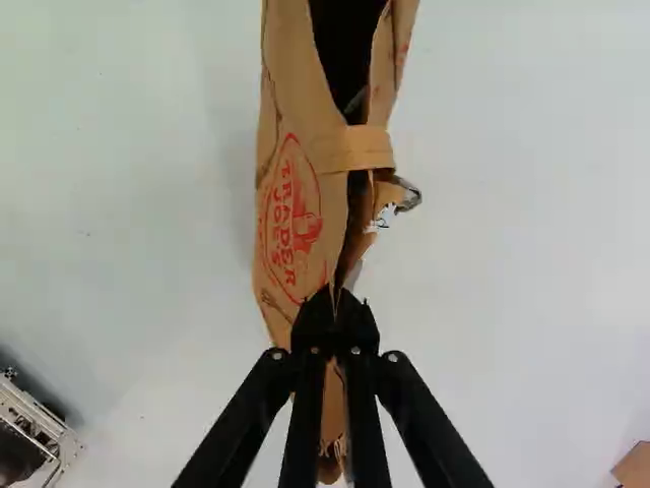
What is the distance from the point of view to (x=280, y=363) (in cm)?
12.1

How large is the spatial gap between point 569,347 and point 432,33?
2.828 feet

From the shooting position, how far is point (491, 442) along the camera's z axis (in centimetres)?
77.9

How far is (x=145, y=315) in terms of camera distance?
495mm

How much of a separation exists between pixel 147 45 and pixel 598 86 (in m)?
0.804

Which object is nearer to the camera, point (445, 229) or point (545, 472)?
point (445, 229)

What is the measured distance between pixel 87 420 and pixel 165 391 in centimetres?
21.2

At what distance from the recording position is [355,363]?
12.2cm

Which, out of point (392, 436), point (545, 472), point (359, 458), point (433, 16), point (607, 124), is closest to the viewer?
point (359, 458)

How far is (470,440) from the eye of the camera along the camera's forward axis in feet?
2.501

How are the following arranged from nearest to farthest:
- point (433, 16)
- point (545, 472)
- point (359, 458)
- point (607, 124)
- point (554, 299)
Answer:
point (359, 458) < point (433, 16) < point (607, 124) < point (554, 299) < point (545, 472)

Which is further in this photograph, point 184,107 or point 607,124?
point 607,124

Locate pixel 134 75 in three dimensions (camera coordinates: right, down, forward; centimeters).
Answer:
(-30.7, -27.5, 36.6)

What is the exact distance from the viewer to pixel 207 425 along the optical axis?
607 mm

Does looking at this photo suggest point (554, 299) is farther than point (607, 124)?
Yes

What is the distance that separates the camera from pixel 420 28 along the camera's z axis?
0.388 m

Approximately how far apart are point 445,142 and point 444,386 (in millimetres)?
620

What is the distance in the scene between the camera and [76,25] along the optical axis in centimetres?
33.5

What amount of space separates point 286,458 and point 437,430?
56 millimetres

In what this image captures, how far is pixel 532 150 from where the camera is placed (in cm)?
47.7

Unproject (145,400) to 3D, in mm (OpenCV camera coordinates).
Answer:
(-441, 343, 561)

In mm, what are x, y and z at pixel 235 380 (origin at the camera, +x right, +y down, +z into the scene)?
(-234, 300, 573)

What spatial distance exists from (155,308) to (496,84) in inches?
30.61
